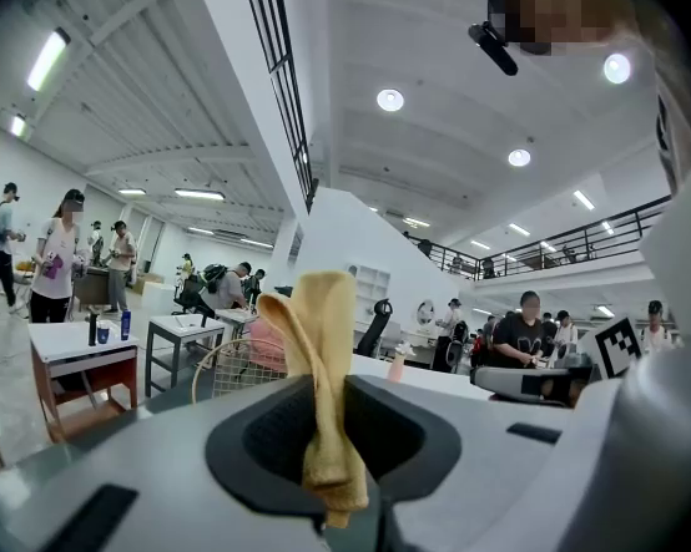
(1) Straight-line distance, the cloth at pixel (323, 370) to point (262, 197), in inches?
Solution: 150.8
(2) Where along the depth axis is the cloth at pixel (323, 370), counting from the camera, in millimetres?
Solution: 100
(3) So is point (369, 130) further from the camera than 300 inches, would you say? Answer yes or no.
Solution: no
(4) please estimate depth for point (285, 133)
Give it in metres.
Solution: 1.856
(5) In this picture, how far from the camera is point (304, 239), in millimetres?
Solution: 4192
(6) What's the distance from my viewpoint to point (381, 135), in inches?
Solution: 191.1
